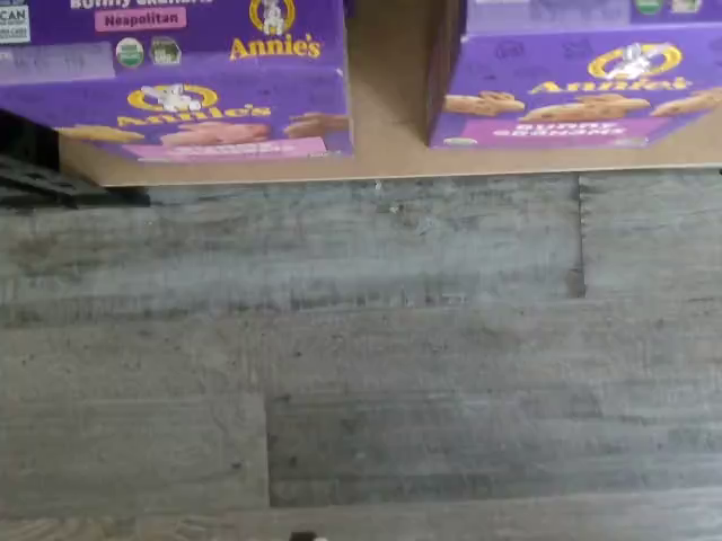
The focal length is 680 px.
Figure out whether the purple box at x=179, y=78 or the tan shelf board at x=389, y=118 is nearer the camera. Tell me briefly. The purple box sits closer.
Say the depth of the point at x=367, y=148. Measure in millimetres. Tell me briefly. Estimated at 440 millimetres.
Can you estimate how far the purple box at x=179, y=78 is from the tan shelf board at x=389, y=118 in millimetres? Tell me briefly. Around 212 millimetres.
Range to the point at x=378, y=257 in millimetres? Tell me briefly. 508 millimetres, roughly.
Is it the point at x=270, y=171 or the point at x=572, y=115 that's closer to the camera? Tell me briefly. It looks like the point at x=572, y=115 is nearer.
Give me the depth of the point at x=432, y=151. Measure in millimetres. Tell me briefly. It's about 439 millimetres away.
